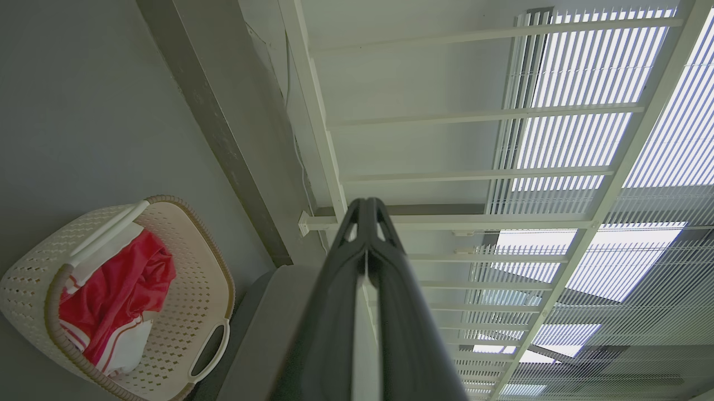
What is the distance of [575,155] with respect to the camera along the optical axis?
1007mm

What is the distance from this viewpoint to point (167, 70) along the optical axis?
1.849ft

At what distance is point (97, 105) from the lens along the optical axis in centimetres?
43.0

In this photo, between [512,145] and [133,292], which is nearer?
[133,292]

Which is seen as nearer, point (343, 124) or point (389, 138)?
point (343, 124)

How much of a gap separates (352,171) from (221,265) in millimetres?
743

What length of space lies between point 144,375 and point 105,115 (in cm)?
43.7

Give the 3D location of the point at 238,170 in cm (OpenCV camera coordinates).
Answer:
(-31.5, -5.5, 72.6)

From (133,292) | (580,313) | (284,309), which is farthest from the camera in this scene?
(580,313)

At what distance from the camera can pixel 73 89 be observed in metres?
0.392

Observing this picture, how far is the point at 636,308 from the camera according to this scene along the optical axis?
1.420 metres

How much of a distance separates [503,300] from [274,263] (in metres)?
1.080

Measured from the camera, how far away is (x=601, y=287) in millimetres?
1389

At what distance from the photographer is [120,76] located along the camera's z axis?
0.466 metres

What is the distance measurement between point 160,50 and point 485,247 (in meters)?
1.240

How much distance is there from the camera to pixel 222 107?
2.046ft

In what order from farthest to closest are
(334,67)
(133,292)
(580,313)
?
(580,313), (334,67), (133,292)

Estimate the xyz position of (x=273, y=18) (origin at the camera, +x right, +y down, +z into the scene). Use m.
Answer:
(-0.242, -0.502, 0.778)

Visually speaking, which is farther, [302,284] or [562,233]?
[562,233]

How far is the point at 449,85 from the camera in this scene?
0.926m

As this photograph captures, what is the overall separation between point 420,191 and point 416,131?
29.1cm

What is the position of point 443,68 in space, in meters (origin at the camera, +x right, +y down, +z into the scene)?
(0.284, -0.403, 0.893)

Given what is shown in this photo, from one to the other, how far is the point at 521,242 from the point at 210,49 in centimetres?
124.2
